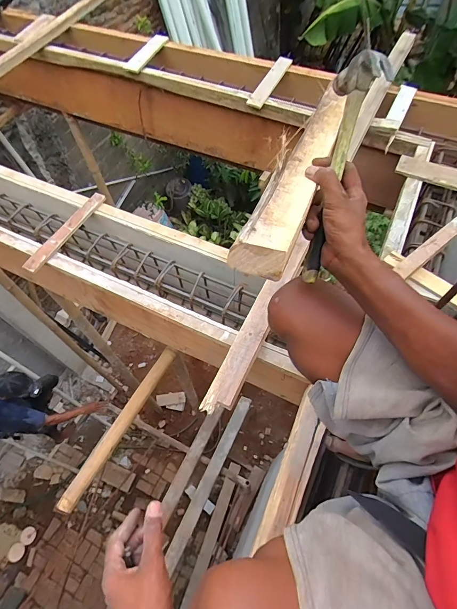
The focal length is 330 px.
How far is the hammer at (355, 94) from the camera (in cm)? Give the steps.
Opposite edges: (385, 56), (301, 277)
Real size parallel to the image plane: about 31.1 cm
Apparent size = sqrt((385 - 301)^2 + (277 - 56)^2) = 236 px
Distance = focal length * real size / apparent size = 330 * 31.1 / 236 = 43.5 cm
